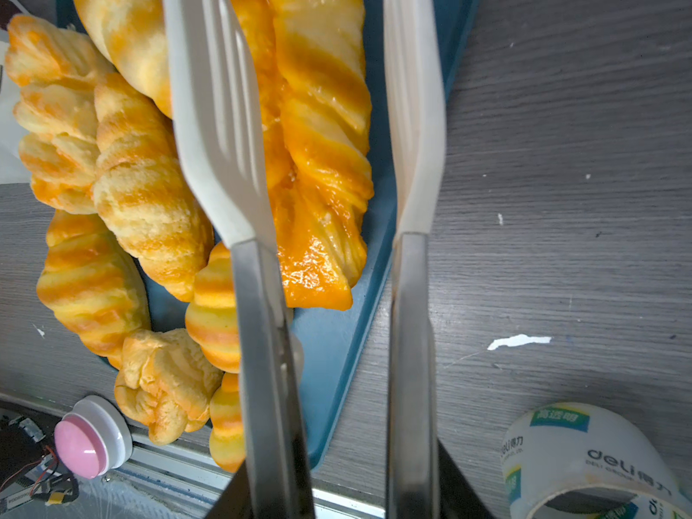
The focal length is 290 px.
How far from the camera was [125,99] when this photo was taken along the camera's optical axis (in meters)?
0.18

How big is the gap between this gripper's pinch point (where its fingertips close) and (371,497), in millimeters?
209

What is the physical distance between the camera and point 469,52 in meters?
0.15

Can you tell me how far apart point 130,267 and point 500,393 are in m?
0.29

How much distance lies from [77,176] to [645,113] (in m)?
0.32

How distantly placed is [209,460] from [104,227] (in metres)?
0.24

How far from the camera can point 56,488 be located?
37.6cm

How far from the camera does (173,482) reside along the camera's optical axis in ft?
1.10

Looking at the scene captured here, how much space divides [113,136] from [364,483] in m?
0.30

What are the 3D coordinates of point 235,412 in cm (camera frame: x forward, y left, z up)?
(20.9, 8.0, -10.4)

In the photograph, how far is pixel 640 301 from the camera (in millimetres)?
149

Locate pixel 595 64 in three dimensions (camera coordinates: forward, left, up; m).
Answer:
(0.132, -0.114, 0.083)

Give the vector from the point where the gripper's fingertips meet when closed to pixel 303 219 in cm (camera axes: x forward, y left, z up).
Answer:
(5.8, 2.2, 7.1)

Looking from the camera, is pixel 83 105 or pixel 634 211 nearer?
pixel 634 211

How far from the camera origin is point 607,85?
133mm

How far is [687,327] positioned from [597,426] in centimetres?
6.6

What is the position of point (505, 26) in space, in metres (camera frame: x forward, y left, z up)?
(0.139, -0.076, 0.104)

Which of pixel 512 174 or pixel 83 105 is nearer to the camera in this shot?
pixel 512 174

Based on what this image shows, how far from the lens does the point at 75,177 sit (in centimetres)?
19.7

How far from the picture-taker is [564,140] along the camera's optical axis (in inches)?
5.63

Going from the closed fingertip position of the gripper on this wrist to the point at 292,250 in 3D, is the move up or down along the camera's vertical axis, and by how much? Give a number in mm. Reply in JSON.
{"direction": "up", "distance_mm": 56}

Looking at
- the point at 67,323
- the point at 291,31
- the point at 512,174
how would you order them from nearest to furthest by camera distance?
the point at 291,31, the point at 512,174, the point at 67,323

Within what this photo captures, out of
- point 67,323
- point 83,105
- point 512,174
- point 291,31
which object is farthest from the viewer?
point 67,323

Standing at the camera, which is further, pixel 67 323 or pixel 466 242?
pixel 67 323

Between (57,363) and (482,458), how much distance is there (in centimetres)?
47.1

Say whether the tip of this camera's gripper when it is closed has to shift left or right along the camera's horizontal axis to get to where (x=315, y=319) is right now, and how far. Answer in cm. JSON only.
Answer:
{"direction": "left", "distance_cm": 2.2}

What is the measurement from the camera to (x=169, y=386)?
0.685ft
